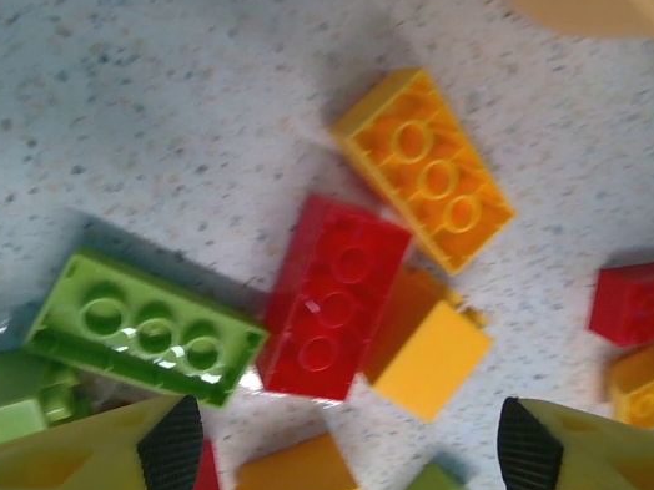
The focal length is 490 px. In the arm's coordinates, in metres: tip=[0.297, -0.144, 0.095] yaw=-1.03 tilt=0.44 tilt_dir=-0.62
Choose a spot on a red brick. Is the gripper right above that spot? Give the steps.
Red brick: pixel (333, 297)
Spot straight below the gripper: (254, 276)
Offset right in the picture: about 0.020 m
Offset up in the picture: about -0.003 m
Picture right, in the arm's axes = (cos(yaw), sin(yaw)) = (cos(-1.03), sin(-1.03)) = (0.515, -0.857)
Picture up, in the arm's axes = (-sin(yaw), cos(yaw)) = (0.857, 0.515)
Move = offset right * picture right + offset up * picture up = 0.020 * (0.515, -0.857) + (-0.003) * (0.857, 0.515) = (0.008, -0.019) m
Target = tip + move = (0.297, -0.144) + (0.008, -0.019) = (0.305, -0.163) m
Distance to move = sqrt(0.008^2 + (-0.019)^2) = 0.021 m
Lined up (within 0.02 m)? 0.021 >= 0.02, so no
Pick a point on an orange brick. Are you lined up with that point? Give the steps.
Orange brick: pixel (300, 488)
Spot straight below the gripper: (254, 276)
Offset right in the picture: about 0.007 m
Offset up in the picture: about -0.075 m
Picture right, in the arm's axes = (cos(yaw), sin(yaw)) = (cos(-1.03), sin(-1.03)) = (0.515, -0.857)
Picture up, in the arm's axes = (-sin(yaw), cos(yaw)) = (0.857, 0.515)
Move = offset right * picture right + offset up * picture up = 0.007 * (0.515, -0.857) + (-0.075) * (0.857, 0.515) = (-0.061, -0.045) m
Target = tip + move = (0.297, -0.144) + (-0.061, -0.045) = (0.236, -0.189) m
Distance to move = sqrt((-0.061)^2 + (-0.045)^2) = 0.076 m
Lined up (within 0.02 m)? 0.076 >= 0.02, so no
